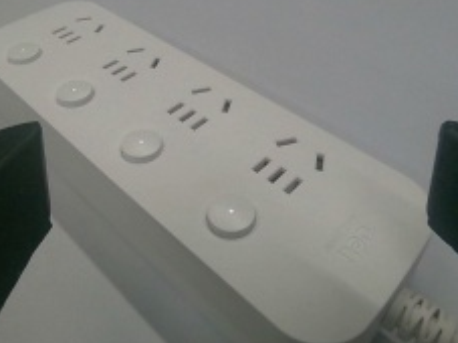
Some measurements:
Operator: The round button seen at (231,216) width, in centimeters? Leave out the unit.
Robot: 1.4
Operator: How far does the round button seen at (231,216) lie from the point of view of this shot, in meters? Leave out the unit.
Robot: 0.130
